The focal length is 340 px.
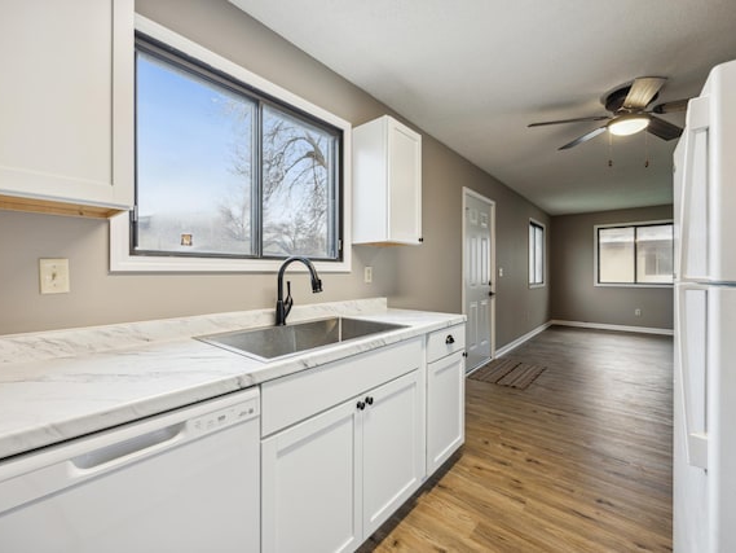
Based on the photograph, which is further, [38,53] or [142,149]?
[142,149]

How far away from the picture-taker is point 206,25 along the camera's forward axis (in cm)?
151

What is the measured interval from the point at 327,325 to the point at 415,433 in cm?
73

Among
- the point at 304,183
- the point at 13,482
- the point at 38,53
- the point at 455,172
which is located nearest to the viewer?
the point at 13,482

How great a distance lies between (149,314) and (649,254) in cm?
825

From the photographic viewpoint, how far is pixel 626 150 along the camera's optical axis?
3.63m

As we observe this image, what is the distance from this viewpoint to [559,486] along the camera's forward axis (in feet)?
6.27

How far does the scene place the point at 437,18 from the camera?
1.73m

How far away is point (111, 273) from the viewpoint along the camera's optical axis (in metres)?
1.20

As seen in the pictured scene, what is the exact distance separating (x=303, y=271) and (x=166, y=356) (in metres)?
0.94

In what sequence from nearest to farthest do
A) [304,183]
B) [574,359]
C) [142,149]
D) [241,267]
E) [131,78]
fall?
1. [131,78]
2. [142,149]
3. [241,267]
4. [304,183]
5. [574,359]

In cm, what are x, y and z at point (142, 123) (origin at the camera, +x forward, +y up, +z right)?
(135, 63, -93)

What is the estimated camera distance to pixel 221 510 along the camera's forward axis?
0.88 metres

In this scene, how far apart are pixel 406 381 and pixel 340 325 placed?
21.8 inches

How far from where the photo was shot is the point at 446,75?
2.26 m

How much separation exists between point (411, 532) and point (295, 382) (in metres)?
1.05

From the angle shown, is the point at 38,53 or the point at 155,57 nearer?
the point at 38,53

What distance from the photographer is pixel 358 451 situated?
1348 mm

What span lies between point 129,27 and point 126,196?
1.66 ft

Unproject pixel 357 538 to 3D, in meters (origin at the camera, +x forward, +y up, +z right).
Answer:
(1.34, -1.04, -0.04)

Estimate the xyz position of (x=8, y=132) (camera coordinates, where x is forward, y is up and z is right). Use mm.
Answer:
(791, 351, -880)

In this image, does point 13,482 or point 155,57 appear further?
point 155,57

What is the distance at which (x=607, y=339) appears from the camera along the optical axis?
5.97m
